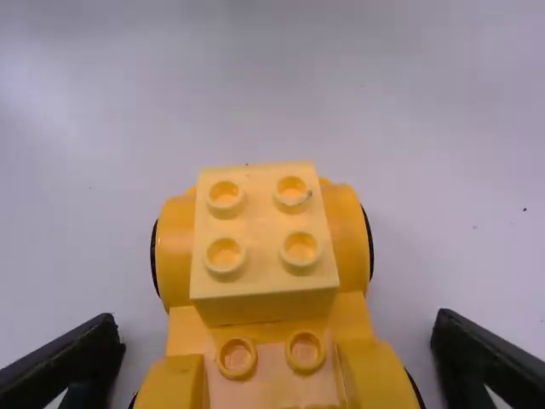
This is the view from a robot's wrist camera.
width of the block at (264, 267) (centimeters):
3.1
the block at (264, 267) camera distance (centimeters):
7.3
